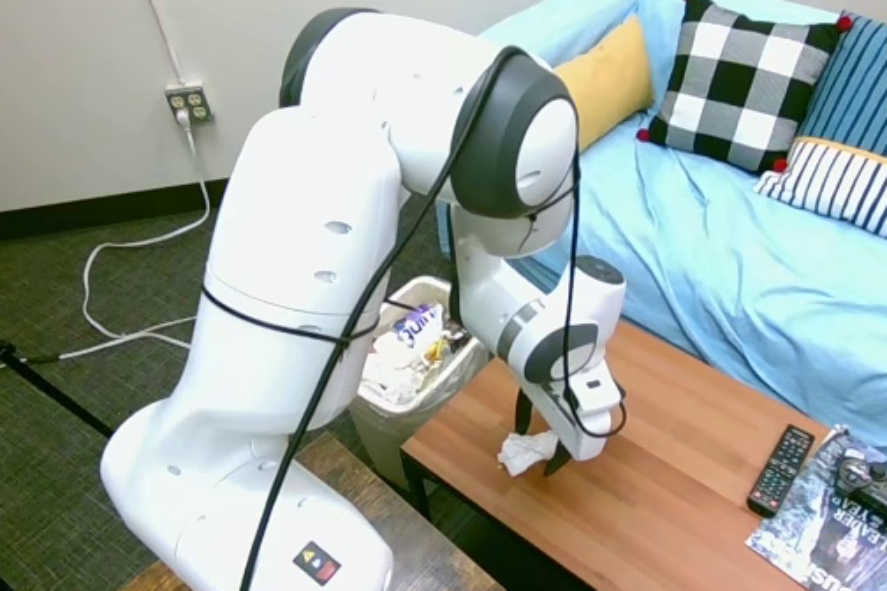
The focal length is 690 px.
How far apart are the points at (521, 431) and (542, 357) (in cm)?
31.1
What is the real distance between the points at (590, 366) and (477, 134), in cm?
52.5
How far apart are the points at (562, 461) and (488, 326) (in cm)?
27.8
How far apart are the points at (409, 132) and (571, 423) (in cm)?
56.7
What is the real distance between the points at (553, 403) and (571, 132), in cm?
57.0
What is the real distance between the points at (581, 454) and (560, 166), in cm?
55.3
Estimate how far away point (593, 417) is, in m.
0.897
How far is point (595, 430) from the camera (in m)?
0.901
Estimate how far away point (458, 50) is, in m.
0.438
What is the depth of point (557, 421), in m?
0.957
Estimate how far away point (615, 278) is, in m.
0.831
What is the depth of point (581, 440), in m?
0.904
